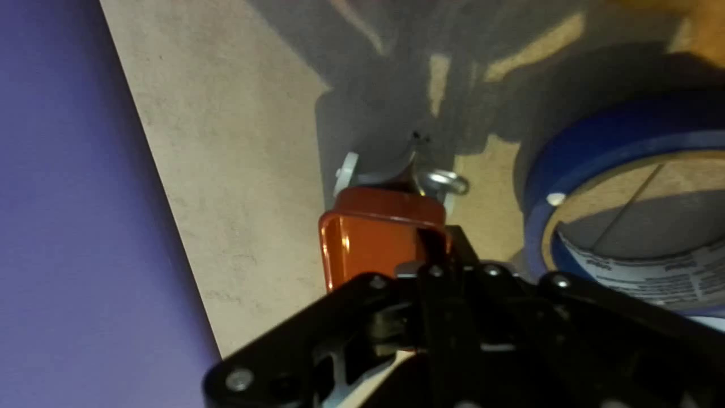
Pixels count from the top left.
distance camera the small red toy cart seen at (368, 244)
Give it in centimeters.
Maybe 17.0 centimeters.
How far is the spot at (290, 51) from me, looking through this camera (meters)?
Roughly 0.158 meters from the viewpoint.
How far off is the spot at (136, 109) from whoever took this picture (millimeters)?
Somewhere near 202 millimeters.
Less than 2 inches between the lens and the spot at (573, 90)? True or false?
false
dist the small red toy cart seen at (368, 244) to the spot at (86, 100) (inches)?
About 5.7 inches, straight-line.
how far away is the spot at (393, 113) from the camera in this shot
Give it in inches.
That's 6.5 inches.
